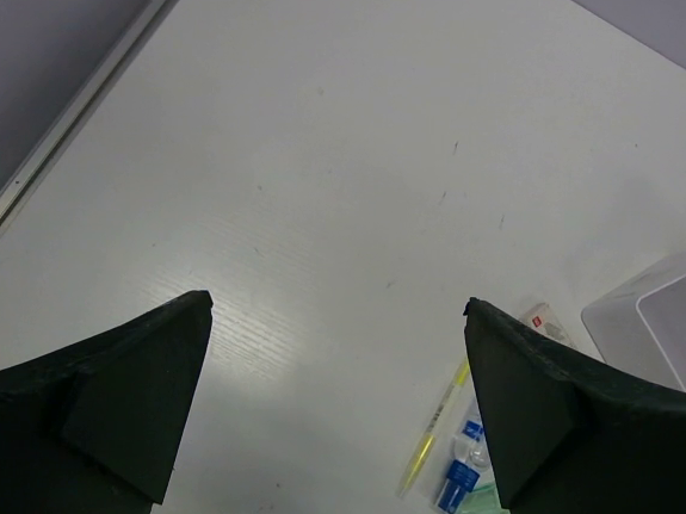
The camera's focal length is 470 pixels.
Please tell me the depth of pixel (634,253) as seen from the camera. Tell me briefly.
Somewhere near 18.7 inches.
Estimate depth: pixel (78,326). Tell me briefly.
Approximately 13.8 inches.
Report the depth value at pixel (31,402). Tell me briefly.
2.7 inches or so.
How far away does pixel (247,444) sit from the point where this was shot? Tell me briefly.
About 14.0 inches.
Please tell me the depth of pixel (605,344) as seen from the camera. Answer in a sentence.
Its depth is about 16.9 inches.
